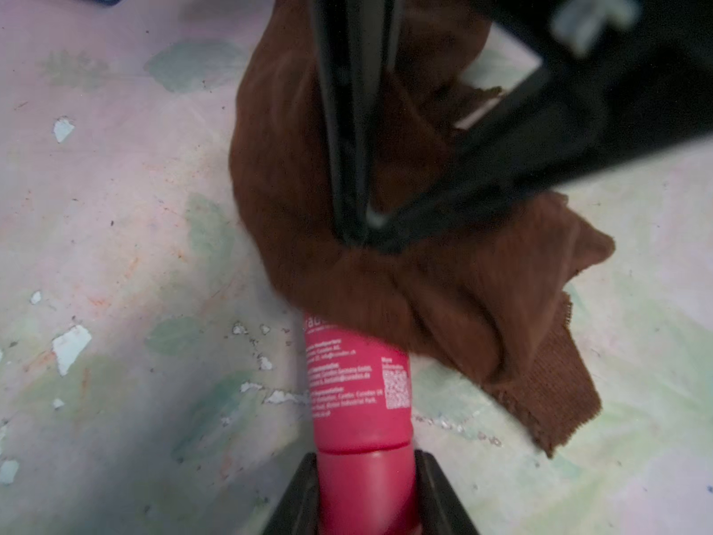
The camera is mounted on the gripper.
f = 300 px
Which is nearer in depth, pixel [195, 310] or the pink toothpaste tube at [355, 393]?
The pink toothpaste tube at [355, 393].
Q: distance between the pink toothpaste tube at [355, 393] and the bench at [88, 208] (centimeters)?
13.2cm.
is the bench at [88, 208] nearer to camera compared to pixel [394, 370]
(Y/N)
N.
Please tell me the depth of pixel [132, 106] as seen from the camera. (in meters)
0.141m.
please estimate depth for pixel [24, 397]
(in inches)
4.2in.
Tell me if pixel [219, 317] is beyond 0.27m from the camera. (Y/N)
N.
